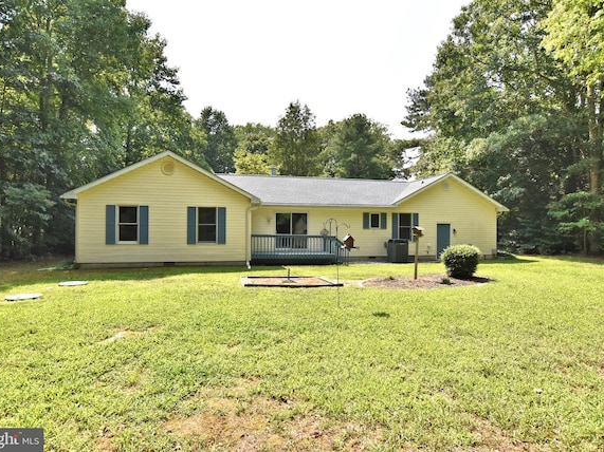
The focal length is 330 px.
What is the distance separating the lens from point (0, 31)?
14.0 m

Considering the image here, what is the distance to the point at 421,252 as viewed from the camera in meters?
16.1

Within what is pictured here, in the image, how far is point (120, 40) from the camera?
18.0 meters

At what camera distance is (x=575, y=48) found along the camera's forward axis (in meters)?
9.97

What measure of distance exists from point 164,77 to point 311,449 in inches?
1149

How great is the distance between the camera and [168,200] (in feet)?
40.3

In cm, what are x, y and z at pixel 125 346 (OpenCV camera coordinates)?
(-217, 149, 412)

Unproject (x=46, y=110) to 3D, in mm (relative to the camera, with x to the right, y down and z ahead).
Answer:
(-12028, -5445, 15807)

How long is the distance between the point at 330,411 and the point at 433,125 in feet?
104

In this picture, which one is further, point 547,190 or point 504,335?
point 547,190

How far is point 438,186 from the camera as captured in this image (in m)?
16.3

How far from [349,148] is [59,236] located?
2579cm

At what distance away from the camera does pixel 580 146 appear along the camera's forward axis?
18726 millimetres

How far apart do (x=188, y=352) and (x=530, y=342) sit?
4.44 metres

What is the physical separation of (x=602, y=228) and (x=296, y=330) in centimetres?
1931

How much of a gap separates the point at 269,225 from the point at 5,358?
1139 centimetres

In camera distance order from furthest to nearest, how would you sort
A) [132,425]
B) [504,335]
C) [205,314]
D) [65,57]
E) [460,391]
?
1. [65,57]
2. [205,314]
3. [504,335]
4. [460,391]
5. [132,425]

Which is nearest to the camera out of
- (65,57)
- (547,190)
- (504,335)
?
(504,335)

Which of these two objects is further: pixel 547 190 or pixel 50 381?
pixel 547 190

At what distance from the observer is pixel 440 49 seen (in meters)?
26.0

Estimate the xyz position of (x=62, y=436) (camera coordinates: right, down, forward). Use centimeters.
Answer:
(-176, 155, 247)

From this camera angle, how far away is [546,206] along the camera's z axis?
1946cm

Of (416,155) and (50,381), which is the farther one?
(416,155)
